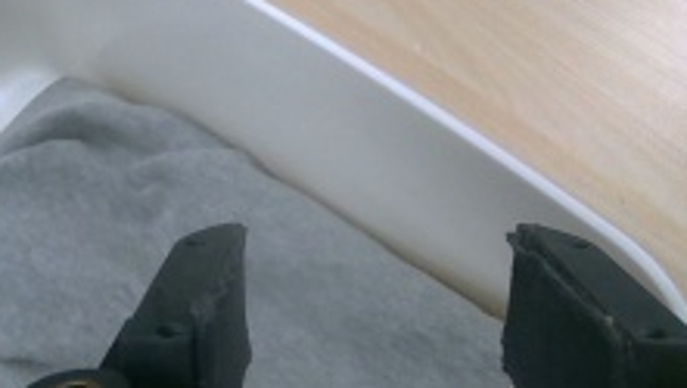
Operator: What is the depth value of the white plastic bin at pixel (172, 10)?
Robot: 20.4 cm
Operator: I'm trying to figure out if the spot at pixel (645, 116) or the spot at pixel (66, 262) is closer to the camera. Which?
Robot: The spot at pixel (66, 262)
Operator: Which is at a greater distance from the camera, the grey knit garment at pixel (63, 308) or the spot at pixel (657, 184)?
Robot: The spot at pixel (657, 184)
